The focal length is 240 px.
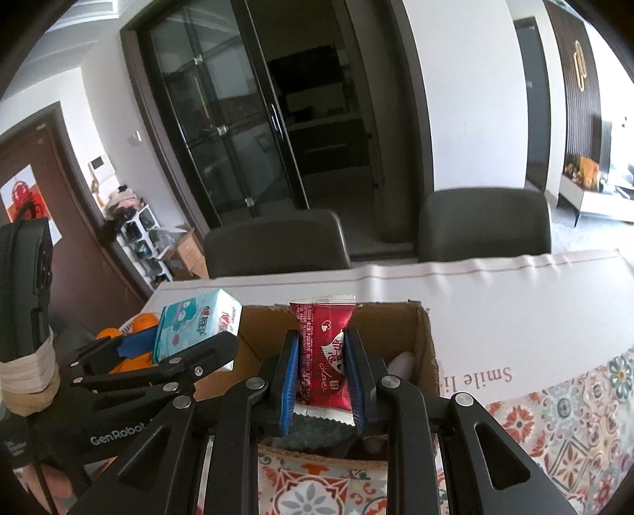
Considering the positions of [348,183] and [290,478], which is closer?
[290,478]

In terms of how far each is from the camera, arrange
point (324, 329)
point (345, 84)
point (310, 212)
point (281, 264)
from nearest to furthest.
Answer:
1. point (324, 329)
2. point (310, 212)
3. point (281, 264)
4. point (345, 84)

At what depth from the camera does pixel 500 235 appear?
0.44 metres

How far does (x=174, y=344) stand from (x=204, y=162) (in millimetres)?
1558

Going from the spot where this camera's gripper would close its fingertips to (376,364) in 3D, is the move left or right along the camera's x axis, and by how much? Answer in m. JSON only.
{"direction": "right", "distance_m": 0.022}

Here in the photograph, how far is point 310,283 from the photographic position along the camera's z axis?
50.9 cm

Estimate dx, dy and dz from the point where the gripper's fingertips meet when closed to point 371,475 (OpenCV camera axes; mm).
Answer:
(61, 211, 88)

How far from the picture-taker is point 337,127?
8.503 ft

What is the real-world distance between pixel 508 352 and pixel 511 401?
0.270ft

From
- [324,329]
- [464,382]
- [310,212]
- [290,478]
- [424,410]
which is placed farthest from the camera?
[310,212]

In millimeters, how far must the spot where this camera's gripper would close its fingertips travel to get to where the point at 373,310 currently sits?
117

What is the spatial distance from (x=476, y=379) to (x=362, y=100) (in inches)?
54.57

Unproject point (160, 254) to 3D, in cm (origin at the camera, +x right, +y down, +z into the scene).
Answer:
(-114.4, -13.5, 147.8)

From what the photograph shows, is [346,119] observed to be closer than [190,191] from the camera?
No

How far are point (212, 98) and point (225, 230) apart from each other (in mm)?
1090

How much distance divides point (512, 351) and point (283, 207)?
143.0 cm

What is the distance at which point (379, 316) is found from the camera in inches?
9.37

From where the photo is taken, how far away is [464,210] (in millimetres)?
458

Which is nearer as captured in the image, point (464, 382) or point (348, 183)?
point (464, 382)

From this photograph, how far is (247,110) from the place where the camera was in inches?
42.77

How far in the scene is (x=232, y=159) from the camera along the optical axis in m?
1.31

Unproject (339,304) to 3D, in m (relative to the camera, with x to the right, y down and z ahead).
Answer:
(0.009, 0.016, 0.119)

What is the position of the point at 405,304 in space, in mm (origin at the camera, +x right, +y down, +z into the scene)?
(82, 30, 226)

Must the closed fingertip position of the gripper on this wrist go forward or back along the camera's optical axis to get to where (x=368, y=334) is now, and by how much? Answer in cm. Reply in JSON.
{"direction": "forward", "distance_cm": 12.9}

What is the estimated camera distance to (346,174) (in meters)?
2.90

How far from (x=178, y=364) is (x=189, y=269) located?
172.9 centimetres

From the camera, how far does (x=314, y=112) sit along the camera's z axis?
2661 millimetres
